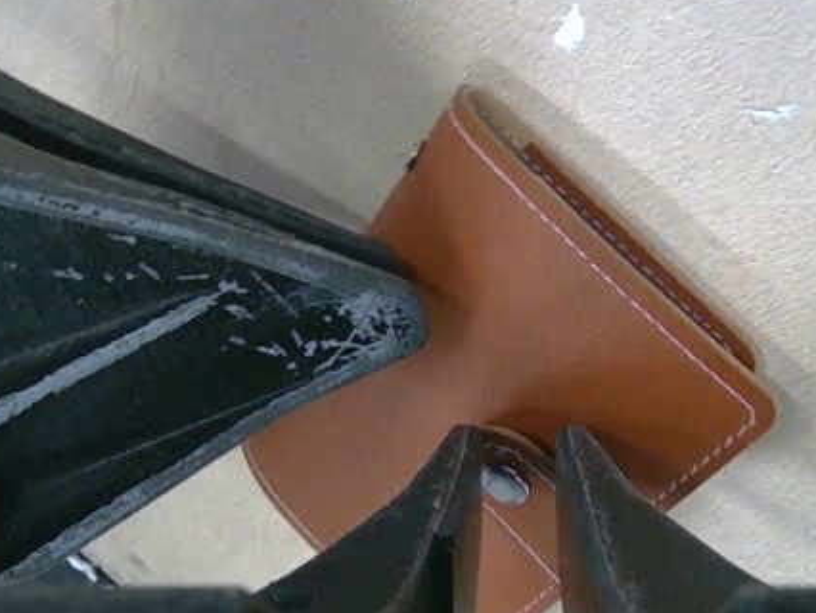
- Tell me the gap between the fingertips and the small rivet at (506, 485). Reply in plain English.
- The distance from the fingertips to the small rivet at (506, 485) is 1.6 centimeters.
